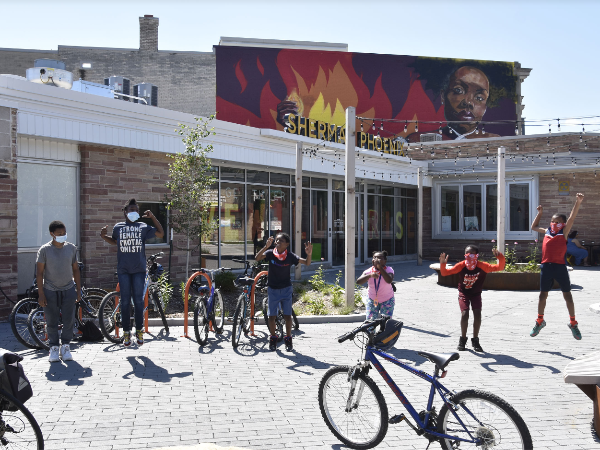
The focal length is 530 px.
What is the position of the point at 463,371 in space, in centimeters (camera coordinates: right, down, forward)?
(198, 178, 645)

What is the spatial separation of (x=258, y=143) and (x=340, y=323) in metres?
6.91

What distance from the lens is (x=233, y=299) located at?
38.3 feet

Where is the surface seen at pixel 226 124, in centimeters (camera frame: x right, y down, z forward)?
(-193, -261, 1387)

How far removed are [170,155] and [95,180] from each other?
1.77 meters

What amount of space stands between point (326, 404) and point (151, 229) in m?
4.12

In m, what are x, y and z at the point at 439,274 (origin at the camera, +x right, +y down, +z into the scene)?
(4.17, 1.49, 15.92)

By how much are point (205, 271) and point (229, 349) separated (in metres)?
1.35

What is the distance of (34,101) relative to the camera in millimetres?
10016

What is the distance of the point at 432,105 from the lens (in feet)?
108

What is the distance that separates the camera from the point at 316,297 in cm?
1157

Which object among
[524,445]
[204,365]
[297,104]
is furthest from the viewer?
[297,104]

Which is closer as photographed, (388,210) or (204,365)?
(204,365)

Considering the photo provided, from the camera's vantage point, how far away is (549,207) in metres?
21.3

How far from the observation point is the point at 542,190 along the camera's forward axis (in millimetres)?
21420

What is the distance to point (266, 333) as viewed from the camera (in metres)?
8.86

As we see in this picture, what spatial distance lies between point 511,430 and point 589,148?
20.5 metres

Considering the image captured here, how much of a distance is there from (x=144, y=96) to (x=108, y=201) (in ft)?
40.6

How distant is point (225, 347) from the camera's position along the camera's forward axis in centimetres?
785

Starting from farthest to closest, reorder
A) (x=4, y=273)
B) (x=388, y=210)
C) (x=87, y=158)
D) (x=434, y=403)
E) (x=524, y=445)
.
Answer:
1. (x=388, y=210)
2. (x=87, y=158)
3. (x=4, y=273)
4. (x=434, y=403)
5. (x=524, y=445)

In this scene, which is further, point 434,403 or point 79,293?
point 79,293

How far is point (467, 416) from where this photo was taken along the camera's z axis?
361cm

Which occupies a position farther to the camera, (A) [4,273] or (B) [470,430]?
(A) [4,273]
